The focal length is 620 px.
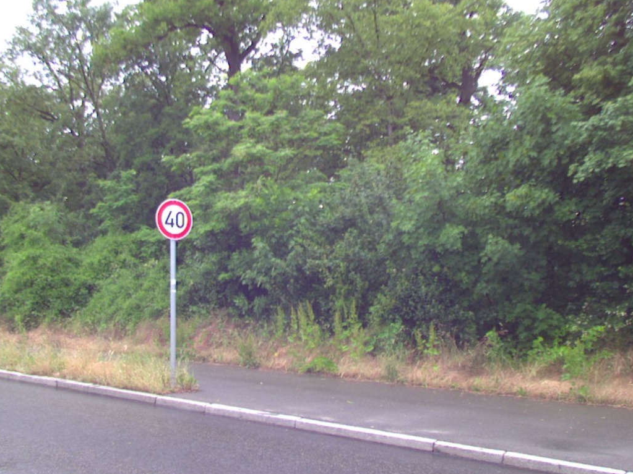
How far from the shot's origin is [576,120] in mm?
11110

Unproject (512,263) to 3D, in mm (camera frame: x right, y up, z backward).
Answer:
(3474, -478, -11518)

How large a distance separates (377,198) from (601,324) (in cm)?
463

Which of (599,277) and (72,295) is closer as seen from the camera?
(599,277)

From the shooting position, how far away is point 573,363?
36.4ft

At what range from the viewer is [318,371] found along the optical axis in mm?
12033

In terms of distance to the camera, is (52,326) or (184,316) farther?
(52,326)

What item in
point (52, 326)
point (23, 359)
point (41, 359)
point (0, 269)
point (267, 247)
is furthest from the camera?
point (0, 269)

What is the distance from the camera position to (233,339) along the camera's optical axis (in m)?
15.1

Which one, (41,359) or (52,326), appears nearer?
(41,359)

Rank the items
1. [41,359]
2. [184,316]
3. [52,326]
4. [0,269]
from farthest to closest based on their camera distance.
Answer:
1. [0,269]
2. [52,326]
3. [184,316]
4. [41,359]

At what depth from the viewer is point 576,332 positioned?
38.5ft

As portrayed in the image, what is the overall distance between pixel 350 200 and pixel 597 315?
5.40m

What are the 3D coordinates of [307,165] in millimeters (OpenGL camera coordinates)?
(-343, 2396, -21534)

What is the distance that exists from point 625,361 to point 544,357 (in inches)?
52.8

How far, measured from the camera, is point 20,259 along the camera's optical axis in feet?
64.8

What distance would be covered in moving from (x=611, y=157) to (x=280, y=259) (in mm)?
7571

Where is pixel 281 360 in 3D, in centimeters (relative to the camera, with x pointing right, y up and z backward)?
(-76, -257, -1309)

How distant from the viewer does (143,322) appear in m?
17.0

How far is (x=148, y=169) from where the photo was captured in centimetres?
2893

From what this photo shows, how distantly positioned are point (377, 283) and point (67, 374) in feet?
22.7

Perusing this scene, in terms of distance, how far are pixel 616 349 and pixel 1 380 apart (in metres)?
10.9

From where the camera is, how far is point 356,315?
42.2 ft
